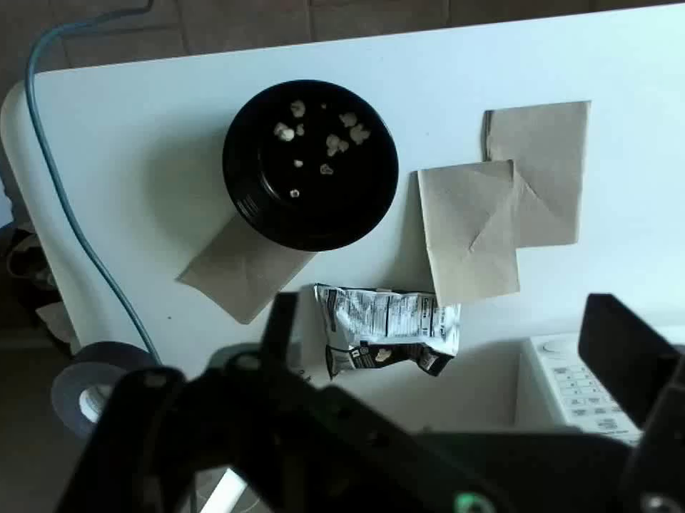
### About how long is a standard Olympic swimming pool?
50 metres

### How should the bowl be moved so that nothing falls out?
Keep it level and move slowly

### From the camera's point of view, which is nearer: the spot at pixel 543,301 or the spot at pixel 632,101?
Comparing the spot at pixel 543,301 and the spot at pixel 632,101, the smaller distance from the camera belongs to the spot at pixel 632,101.

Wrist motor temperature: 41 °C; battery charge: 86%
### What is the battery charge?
86%

### What's the range from the camera to the spot at pixel 636,169 (inches)?
The picture puts the spot at pixel 636,169 at a depth of 21.6 in.

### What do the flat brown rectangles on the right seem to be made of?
They seem to be made of brown paper, like napkins or paper towels.

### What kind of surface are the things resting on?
A white tabletop

